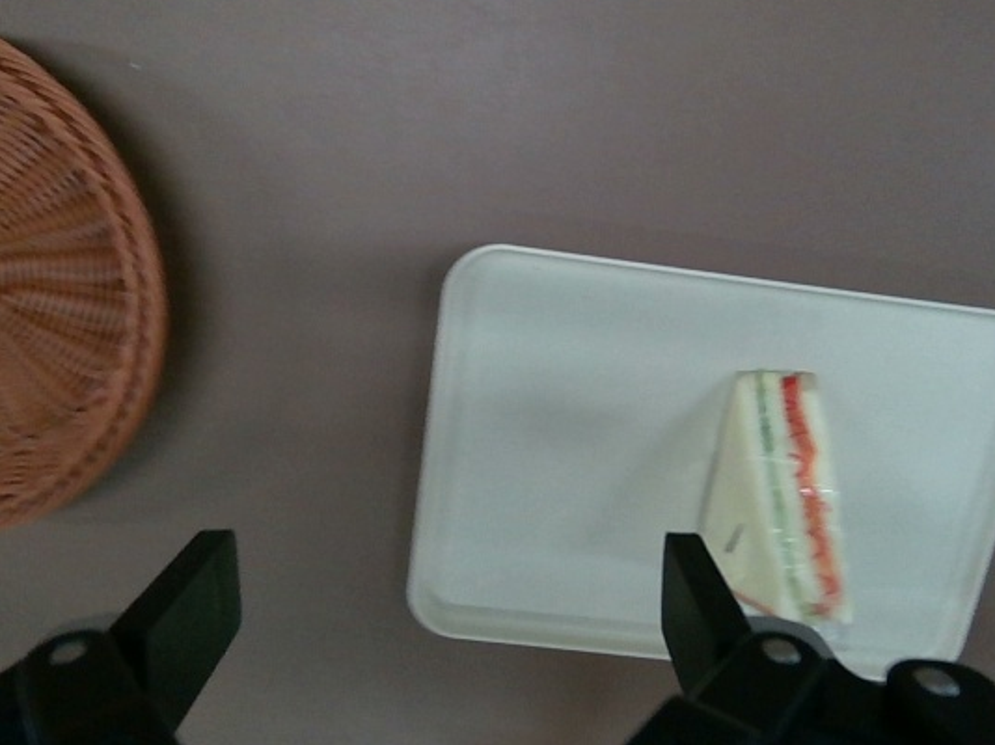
<question>How far ahead of the fingertips, along the approach axis, is the tray at 561,451 in cm? Tell me briefly.</question>
<answer>Approximately 28.7 centimeters.</answer>
<question>how far left-right is the tray at 561,451 relative to the hand
(in cm) Tell me briefly.</question>
<answer>Looks like 4.7 centimeters right.</answer>
